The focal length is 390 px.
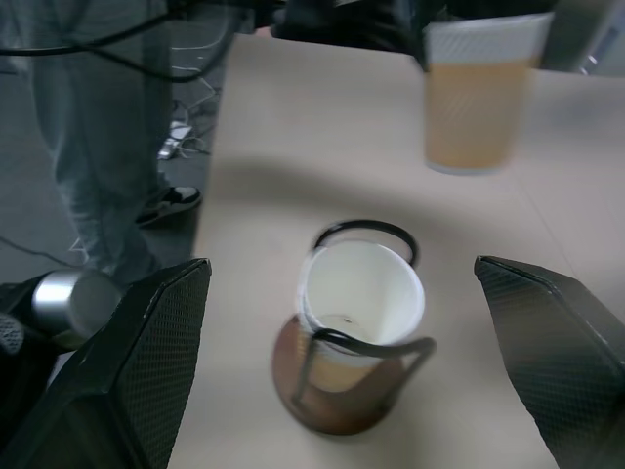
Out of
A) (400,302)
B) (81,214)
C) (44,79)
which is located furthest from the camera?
(81,214)

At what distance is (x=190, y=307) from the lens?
88 mm

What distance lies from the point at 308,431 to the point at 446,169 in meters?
0.20

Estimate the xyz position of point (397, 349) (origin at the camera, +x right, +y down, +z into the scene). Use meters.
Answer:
(0.046, 0.059, 0.197)

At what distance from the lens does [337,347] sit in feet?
0.67

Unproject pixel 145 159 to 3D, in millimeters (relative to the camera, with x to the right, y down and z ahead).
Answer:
(-384, -176, 914)

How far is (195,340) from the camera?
9.0cm

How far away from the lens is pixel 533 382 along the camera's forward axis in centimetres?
7.7

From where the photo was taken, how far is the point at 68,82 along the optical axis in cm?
68.3

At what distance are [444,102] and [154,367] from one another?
207mm

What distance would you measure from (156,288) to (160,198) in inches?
50.49

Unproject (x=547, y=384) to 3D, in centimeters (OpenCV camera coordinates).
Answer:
(4.6, 2.9, 7.3)

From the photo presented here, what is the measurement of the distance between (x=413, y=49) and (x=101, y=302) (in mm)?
397

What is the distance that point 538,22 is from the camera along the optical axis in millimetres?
187

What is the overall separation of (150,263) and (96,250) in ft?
0.55

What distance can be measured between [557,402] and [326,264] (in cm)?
16.6

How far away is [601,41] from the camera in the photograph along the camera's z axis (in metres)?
1.10

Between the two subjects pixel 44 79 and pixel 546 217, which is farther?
pixel 44 79

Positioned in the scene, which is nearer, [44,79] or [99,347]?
[99,347]

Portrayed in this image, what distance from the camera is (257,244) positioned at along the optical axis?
1.239 feet

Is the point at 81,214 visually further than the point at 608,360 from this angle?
Yes

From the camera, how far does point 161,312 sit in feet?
0.24

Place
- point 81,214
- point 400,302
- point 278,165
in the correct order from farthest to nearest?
1. point 81,214
2. point 278,165
3. point 400,302
